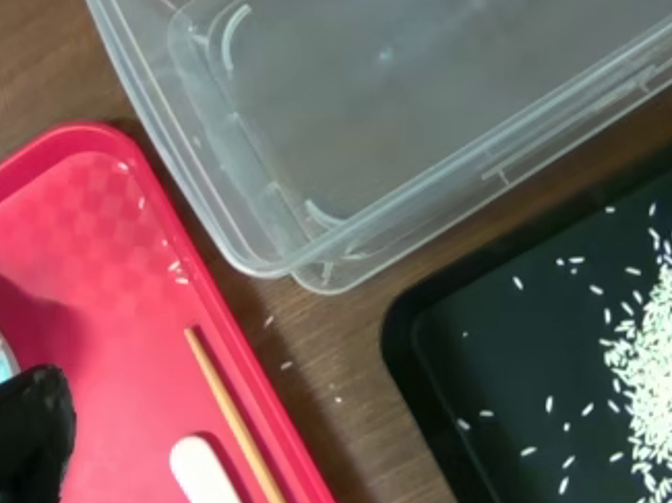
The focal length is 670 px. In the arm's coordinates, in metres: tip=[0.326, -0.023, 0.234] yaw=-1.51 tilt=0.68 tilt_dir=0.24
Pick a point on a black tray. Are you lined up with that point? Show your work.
Black tray: at (489, 342)
Spot straight below the gripper: (464, 342)
Offset right in the image ≈ 0.012 m
Offset up in the image ≈ 0.000 m
Image right, in the arm's axes = (cos(yaw), sin(yaw)) = (cos(-1.51), sin(-1.51)) = (0.061, -0.998)
Image up, in the arm's axes = (-sin(yaw), cos(yaw)) = (0.998, 0.061)
Move = offset right × image right + offset up × image up = 0.012 × (0.061, -0.998) + 0.000 × (0.998, 0.061) = (0.001, -0.012) m
Goal = tip + move = (0.326, -0.023) + (0.001, -0.012) = (0.327, -0.035) m
Distance to move = √(0.001² + (-0.012)²) = 0.012 m
Lined up (within 0.02 m)? 0.012 < 0.02, so yes
